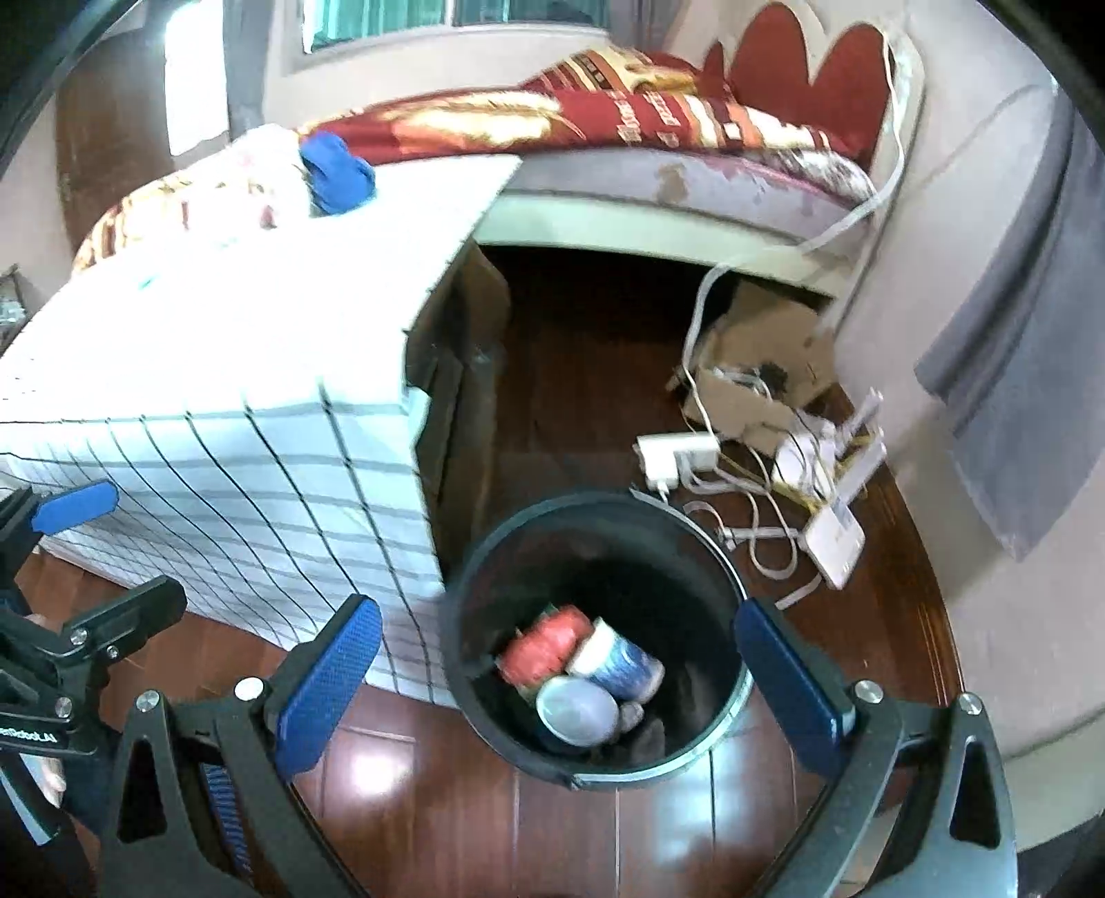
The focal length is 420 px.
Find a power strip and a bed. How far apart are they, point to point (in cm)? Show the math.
Power strip: at (677, 452), depth ≈ 66.0 cm
Bed: at (656, 160), depth ≈ 52.8 cm
Offset across the image ≈ 47.0 cm
Depth offset = 66.0 − 52.8 = 13.2 cm
Distance = √(offset across the image² + depth offset²) = √(47.0² + 13.2²) = 48.8 cm
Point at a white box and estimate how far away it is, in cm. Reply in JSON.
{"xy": [836, 542], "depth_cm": 58.4}
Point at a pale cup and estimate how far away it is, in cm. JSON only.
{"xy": [577, 711], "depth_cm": 38.8}
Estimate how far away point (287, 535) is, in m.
0.26
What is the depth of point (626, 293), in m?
1.06
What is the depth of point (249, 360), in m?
0.15
